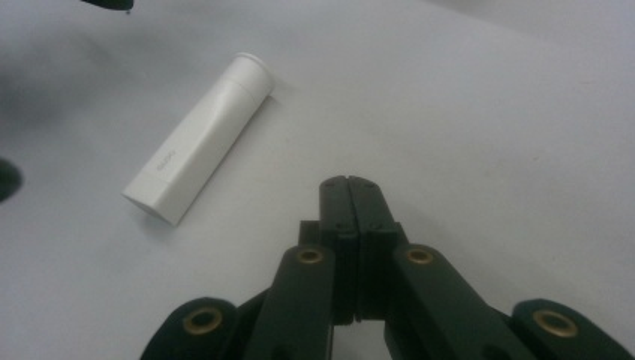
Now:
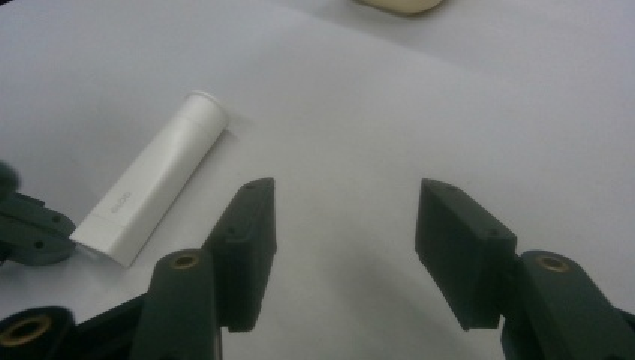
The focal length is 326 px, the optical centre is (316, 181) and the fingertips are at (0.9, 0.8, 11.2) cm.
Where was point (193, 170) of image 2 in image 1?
[238, 133]
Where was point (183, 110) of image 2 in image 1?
[230, 72]
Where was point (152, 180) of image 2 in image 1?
[199, 140]
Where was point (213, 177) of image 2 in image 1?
[257, 142]
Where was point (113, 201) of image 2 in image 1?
[159, 159]
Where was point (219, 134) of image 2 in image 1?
[263, 99]
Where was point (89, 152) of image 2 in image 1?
[135, 112]
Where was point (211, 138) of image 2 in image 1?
[256, 102]
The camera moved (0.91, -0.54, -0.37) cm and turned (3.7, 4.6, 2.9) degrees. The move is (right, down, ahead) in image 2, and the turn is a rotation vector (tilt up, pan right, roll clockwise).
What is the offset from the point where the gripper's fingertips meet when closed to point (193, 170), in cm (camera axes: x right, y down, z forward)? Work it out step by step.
Match in image 1: (238, 133)
Lens distortion: small
Corrected for the turn = (238, 133) rotated by (-3.7, -4.6, -2.9) degrees = (209, 158)
Shift in x = 209 - 193 = 16 px
Pixels from centre = 209 - 316 = -107 px
Depth = (focal length * move right - pixels from centre * move ahead) / shift = (326 * 0.91 - (-107) * (-0.37)) / 16 = (296.66 - 39.59) / 16 = 257.07 / 16 = 16.1 cm
Right of the camera = (x - centre x) * depth / focal length = (193 - 316) * 16.1 / 326 = -6.1 cm
Down from the camera = (y - centre y) * depth / focal length = (170 - 181) * 16.1 / 326 = -0.5 cm
From the fingertips = (right, down, depth) - fingertips = (-6.1, -0.5, 16.1) - (0.9, 0.8, 11.2) = (-7.0, -1.3, 4.9) cm
Between the fingers? no
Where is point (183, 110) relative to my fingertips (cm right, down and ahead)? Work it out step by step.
Match in image 1: (230, 72)
Lens distortion: small
Corrected for the turn = (230, 72) rotated by (-3.7, -4.6, -2.9) degrees = (198, 98)
Shift in x = 198 - 183 = 15 px
Pixels from centre = 198 - 316 = -118 px
Depth = (focal length * move right - pixels from centre * move ahead) / shift = (326 * 0.91 - (-118) * (-0.37)) / 15 = (296.66 - 43.66) / 15 = 253 / 15 = 16.9 cm
Right of the camera = (x - centre x) * depth / focal length = (183 - 316) * 16.9 / 326 = -6.9 cm
Down from the camera = (y - centre y) * depth / focal length = (110 - 181) * 16.9 / 326 = -3.7 cm
From the fingertips = (right, down, depth) - fingertips = (-6.9, -3.7, 16.9) - (0.9, 0.8, 11.2) = (-7.8, -4.5, 5.7) cm
Between the fingers? no
